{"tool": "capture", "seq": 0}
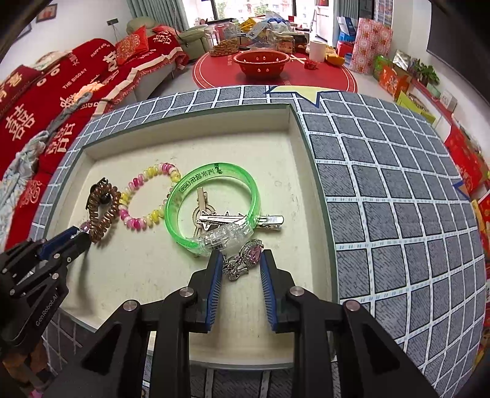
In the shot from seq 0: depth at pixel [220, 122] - 18 cm
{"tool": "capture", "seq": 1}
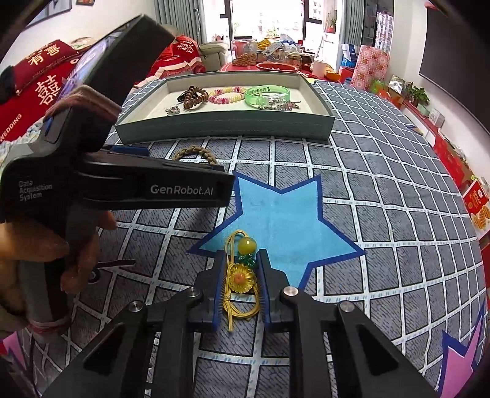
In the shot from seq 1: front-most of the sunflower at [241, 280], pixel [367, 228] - the sunflower at [241, 280]
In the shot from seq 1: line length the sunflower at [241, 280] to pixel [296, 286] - 4 cm
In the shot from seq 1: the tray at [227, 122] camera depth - 20 cm
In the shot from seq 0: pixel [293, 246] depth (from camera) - 13 cm
